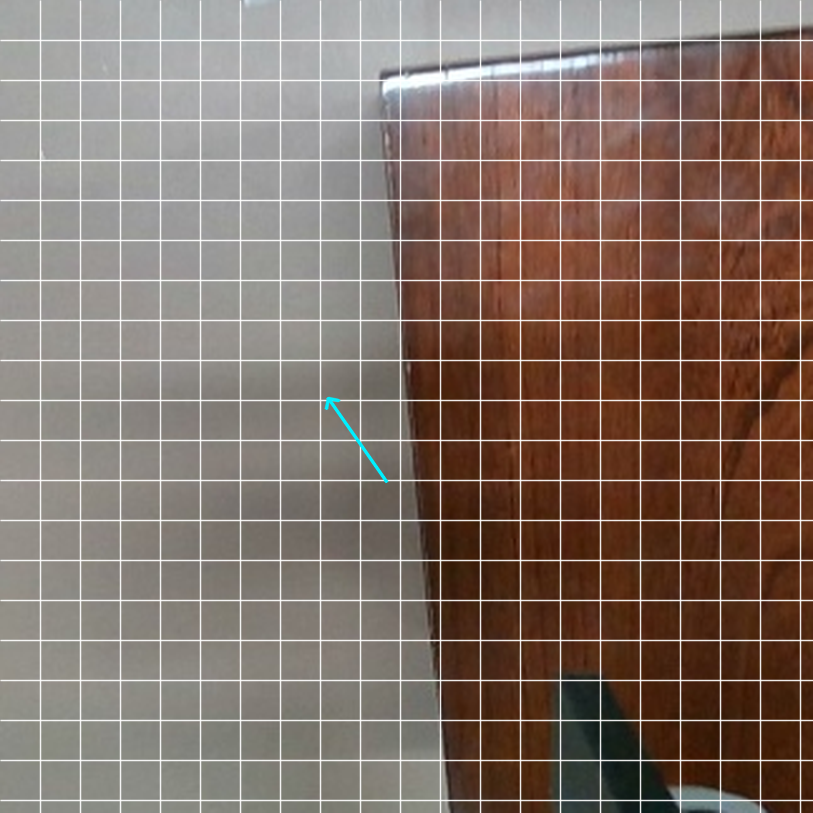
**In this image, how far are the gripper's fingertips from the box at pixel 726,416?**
Approximately 27.3 cm

